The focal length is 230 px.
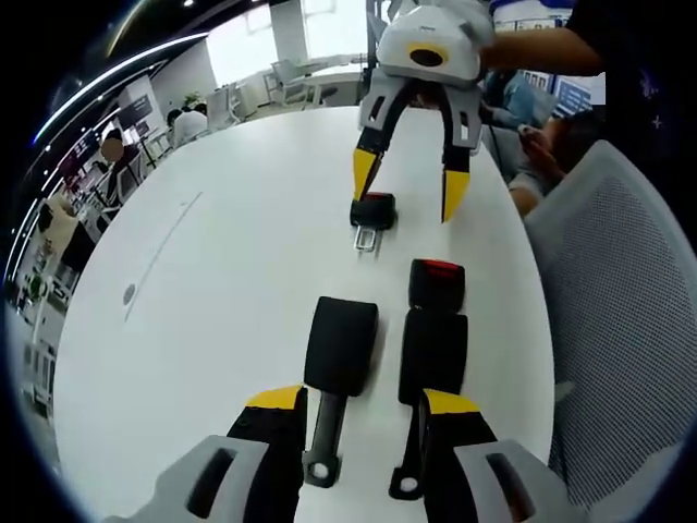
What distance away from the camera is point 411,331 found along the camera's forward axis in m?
0.168

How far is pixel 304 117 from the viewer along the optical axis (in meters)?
0.511

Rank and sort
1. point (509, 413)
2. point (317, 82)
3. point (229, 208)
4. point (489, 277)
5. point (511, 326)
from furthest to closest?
point (317, 82) → point (229, 208) → point (489, 277) → point (511, 326) → point (509, 413)

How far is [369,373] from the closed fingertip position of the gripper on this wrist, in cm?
6.9

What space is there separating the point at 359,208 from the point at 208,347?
0.225 m

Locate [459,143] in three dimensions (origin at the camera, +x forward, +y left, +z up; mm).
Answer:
(158, -86, 114)

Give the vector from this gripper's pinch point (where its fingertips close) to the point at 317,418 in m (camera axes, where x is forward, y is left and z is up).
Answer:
(0.042, 0.035, -0.054)

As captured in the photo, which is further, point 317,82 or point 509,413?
point 317,82

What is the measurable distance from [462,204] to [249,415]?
31.7 cm

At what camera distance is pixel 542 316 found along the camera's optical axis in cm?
18.8

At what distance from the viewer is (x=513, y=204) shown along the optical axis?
0.278 meters

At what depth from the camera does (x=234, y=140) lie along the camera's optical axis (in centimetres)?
49.0

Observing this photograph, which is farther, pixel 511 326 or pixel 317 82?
pixel 317 82

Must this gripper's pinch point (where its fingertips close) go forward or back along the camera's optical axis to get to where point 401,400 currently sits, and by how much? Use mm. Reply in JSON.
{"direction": "forward", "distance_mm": 36}

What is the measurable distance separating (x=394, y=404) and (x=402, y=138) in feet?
1.442

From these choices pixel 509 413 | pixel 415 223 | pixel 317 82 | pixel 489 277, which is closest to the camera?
pixel 509 413

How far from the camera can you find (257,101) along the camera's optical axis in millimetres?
2656

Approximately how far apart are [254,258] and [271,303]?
0.067 metres

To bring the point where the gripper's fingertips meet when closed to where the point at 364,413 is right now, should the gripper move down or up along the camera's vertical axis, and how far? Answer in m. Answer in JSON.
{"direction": "down", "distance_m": 0.051}

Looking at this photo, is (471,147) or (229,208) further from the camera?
(229,208)

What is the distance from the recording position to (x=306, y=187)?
0.315m

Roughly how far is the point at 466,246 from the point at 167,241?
45.4 cm

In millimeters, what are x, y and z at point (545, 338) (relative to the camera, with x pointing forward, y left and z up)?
(176, -195, -63)

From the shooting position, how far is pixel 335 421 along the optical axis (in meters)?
0.156

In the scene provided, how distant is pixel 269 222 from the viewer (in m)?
0.282

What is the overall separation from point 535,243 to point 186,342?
0.454 metres

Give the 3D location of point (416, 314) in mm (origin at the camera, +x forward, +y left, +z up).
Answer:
(175, -46, -29)
